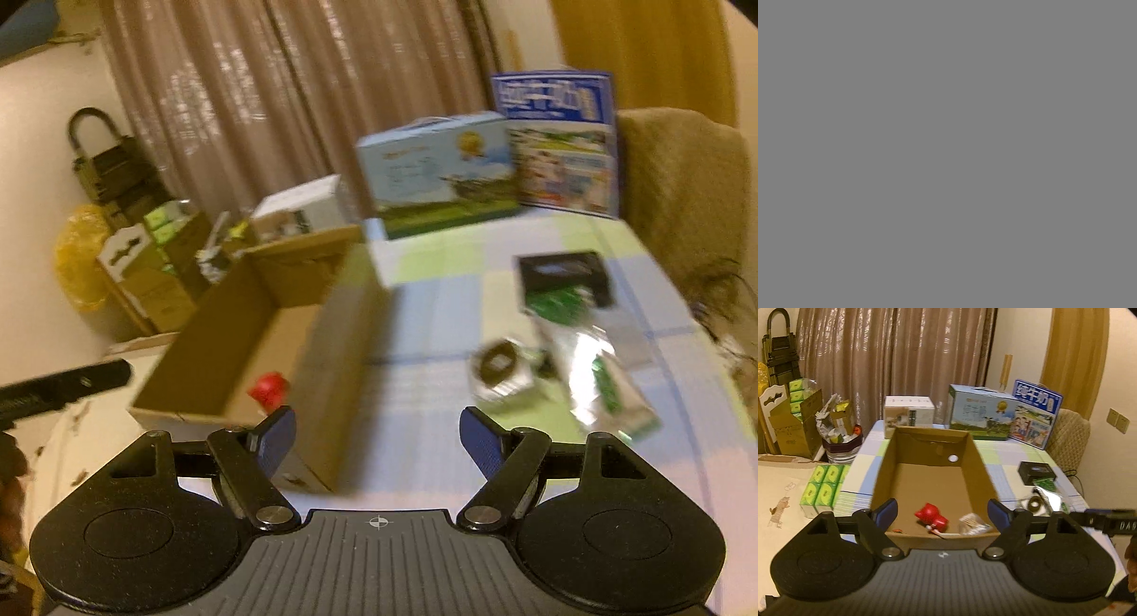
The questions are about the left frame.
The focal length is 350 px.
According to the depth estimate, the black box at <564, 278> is 40cm from the camera.
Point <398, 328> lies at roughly 49cm from the camera.
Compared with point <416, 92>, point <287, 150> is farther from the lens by 26cm.
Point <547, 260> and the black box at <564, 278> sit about 4cm from each other.
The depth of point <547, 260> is 43cm.
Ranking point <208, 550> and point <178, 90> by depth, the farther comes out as point <178, 90>.
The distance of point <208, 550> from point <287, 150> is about 175cm.
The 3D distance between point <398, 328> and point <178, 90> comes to 178cm.
